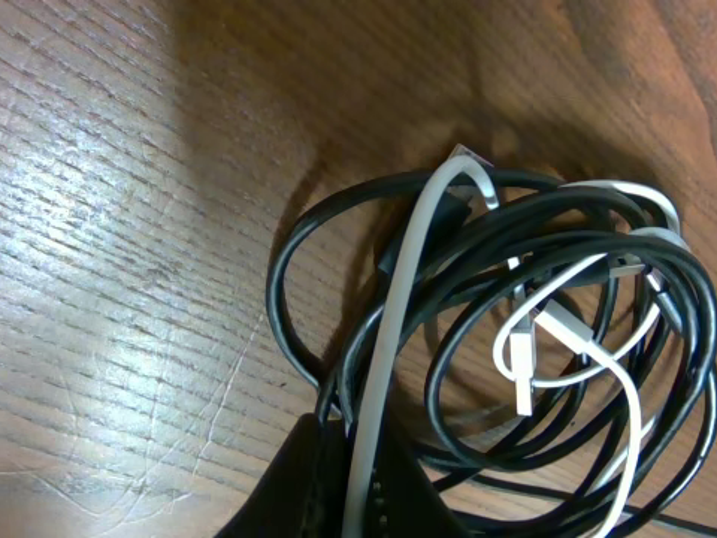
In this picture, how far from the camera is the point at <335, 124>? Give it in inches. 4.8
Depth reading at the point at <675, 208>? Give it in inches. 6.4
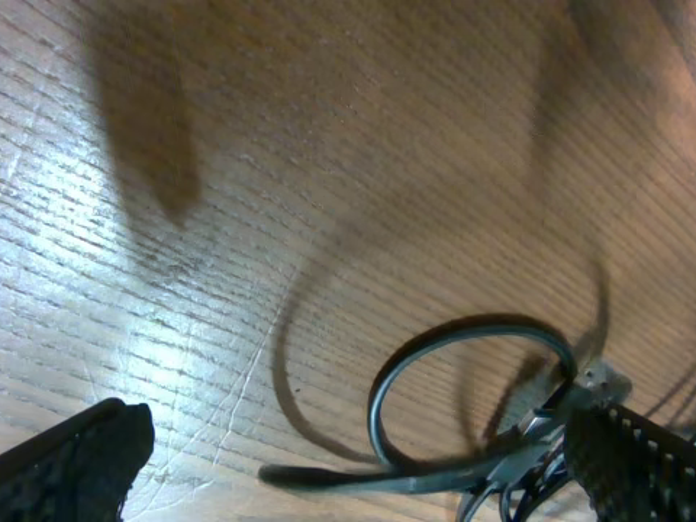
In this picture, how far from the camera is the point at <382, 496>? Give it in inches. 7.7
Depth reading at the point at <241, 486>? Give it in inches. 6.8
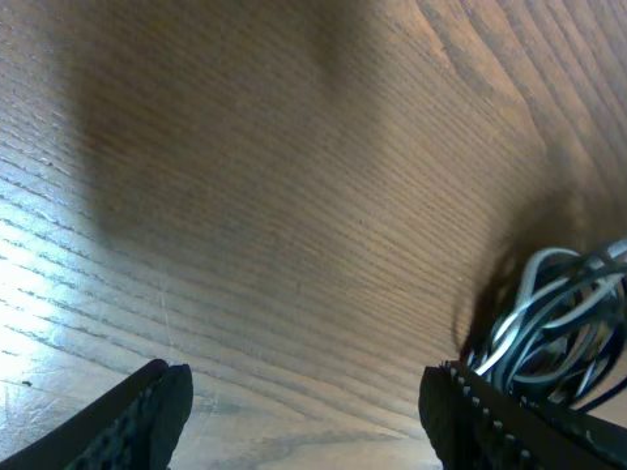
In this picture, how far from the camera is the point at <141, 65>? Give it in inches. 5.5
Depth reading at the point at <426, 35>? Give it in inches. 7.3
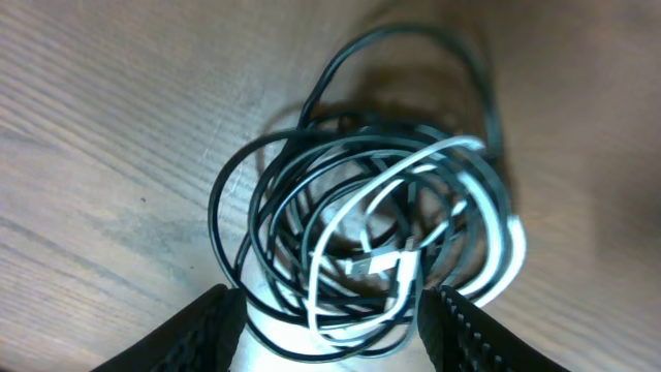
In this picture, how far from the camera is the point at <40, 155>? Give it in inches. 7.8
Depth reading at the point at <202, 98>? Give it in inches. 7.1
